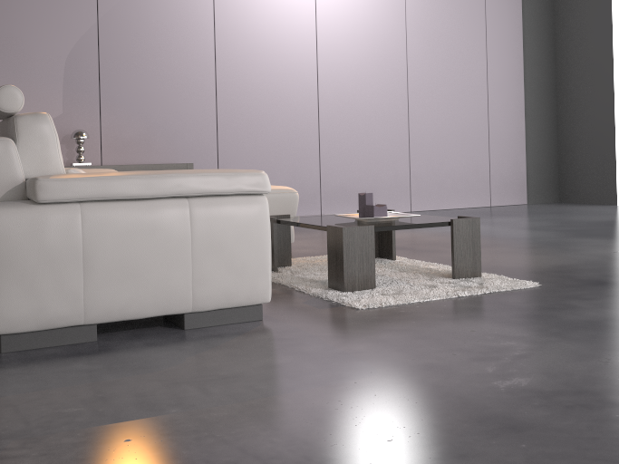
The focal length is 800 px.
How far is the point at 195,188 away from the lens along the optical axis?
8.94ft

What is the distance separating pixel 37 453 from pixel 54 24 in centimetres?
549

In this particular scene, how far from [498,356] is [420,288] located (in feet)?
3.70

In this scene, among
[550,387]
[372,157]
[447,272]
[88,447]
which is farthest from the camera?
[372,157]

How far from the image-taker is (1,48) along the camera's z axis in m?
6.36

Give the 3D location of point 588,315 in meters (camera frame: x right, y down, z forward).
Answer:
(0.96, 0.29, 2.76)

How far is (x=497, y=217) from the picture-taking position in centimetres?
710

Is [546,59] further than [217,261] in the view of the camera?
Yes

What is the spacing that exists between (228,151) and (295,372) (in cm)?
518

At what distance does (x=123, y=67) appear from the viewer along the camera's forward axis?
6.76 metres

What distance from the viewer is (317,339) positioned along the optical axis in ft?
8.43

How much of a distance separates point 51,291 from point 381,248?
2.19 meters

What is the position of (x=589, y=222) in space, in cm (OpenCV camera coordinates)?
(223, -7, 628)

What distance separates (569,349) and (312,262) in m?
2.16

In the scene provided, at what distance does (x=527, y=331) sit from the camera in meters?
2.56

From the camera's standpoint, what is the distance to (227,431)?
1.75 m

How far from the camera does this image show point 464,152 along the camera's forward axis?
326 inches

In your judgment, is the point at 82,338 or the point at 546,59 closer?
the point at 82,338

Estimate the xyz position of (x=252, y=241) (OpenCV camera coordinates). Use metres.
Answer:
(-0.20, 0.03, 2.82)

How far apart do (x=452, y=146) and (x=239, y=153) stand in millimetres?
2324

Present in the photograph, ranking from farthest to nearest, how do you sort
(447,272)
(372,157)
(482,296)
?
(372,157) > (447,272) > (482,296)

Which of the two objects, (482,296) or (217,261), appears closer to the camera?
(217,261)

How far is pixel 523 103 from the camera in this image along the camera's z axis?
856cm
